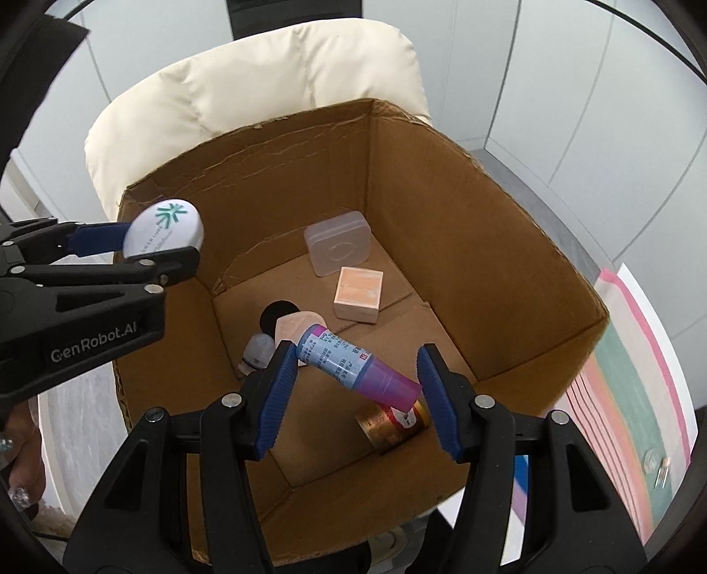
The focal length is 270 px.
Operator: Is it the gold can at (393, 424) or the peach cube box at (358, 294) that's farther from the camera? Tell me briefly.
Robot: The peach cube box, by depth.
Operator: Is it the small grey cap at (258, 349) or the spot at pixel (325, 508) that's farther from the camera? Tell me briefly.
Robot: The small grey cap at (258, 349), by depth.
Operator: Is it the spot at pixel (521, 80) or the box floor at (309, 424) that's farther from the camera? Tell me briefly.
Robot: The spot at pixel (521, 80), by depth.
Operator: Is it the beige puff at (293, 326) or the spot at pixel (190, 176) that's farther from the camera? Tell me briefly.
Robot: The beige puff at (293, 326), by depth.
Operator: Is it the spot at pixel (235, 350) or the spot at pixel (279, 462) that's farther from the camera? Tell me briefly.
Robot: The spot at pixel (235, 350), by depth.
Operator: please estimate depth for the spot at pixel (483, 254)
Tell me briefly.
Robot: Maybe 21.5 centimeters.
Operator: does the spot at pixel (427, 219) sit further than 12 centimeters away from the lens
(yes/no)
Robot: yes
